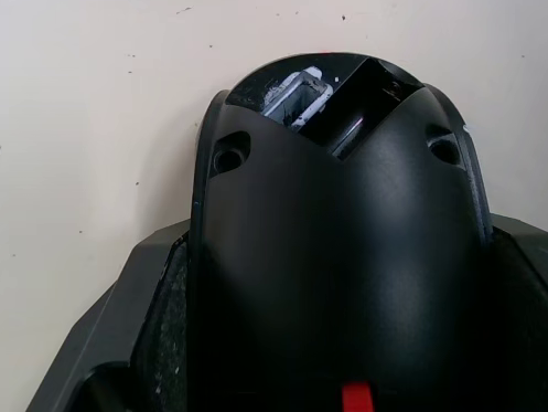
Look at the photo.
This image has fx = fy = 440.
Can you tell me which is farther away, point <152, 149> or point <337, 197>? Reply in plain English. -> Out of point <152, 149> and point <337, 197>, the one further from the camera is point <152, 149>.
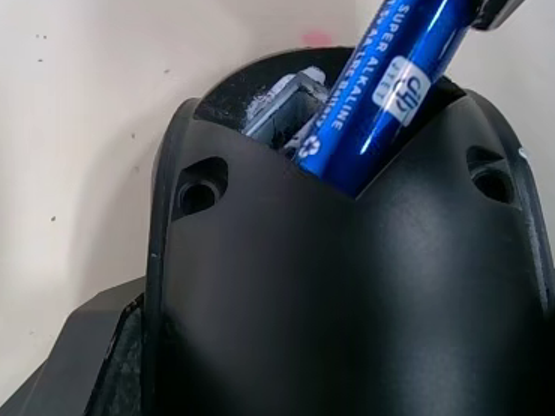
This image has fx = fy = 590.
Can you tell me which is farther away, point <492, 189> or point <63, 373>? Reply in plain English. -> Out of point <492, 189> and point <63, 373>, the one further from the camera is point <492, 189>.
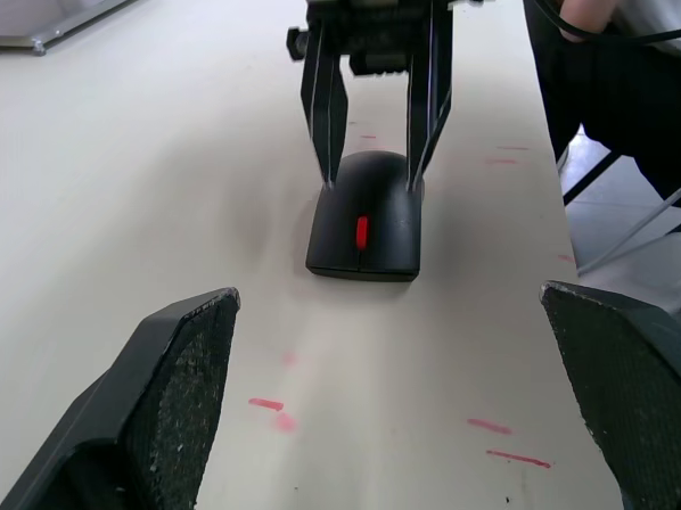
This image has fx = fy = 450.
Can you tell me which is farther away, point <232, 233> or point <316, 494>? Reply in plain English. -> Out of point <232, 233> and point <316, 494>, the one further from the camera is point <232, 233>.
